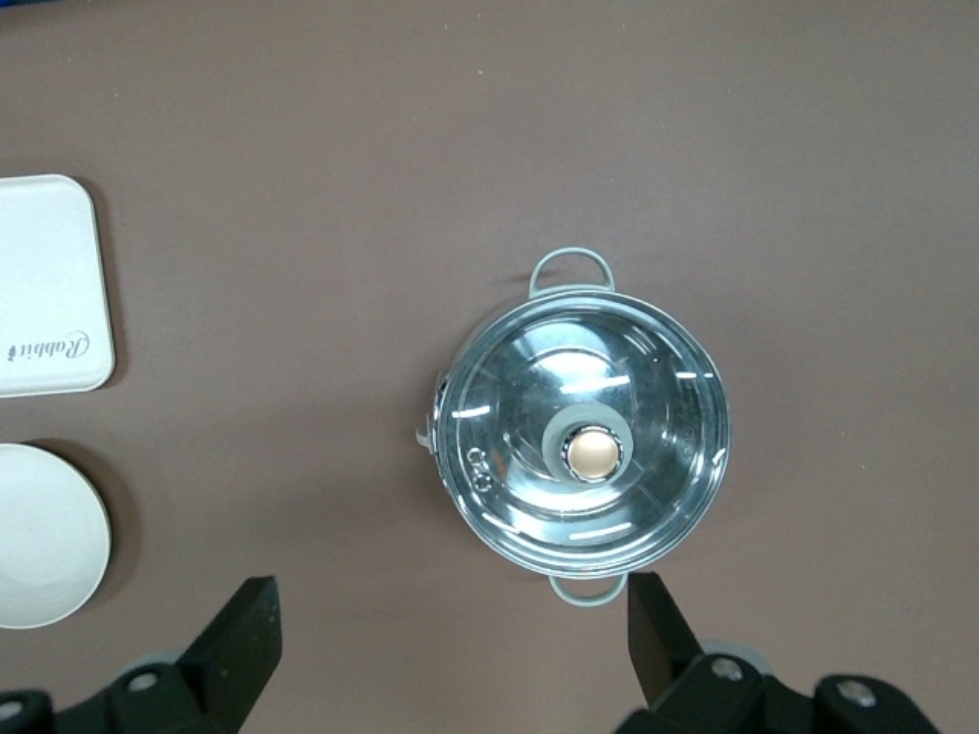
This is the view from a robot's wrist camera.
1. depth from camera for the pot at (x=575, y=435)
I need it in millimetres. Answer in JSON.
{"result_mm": 444}
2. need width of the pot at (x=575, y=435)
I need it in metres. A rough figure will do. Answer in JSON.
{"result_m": 0.25}
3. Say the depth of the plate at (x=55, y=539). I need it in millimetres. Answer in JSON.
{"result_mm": 631}
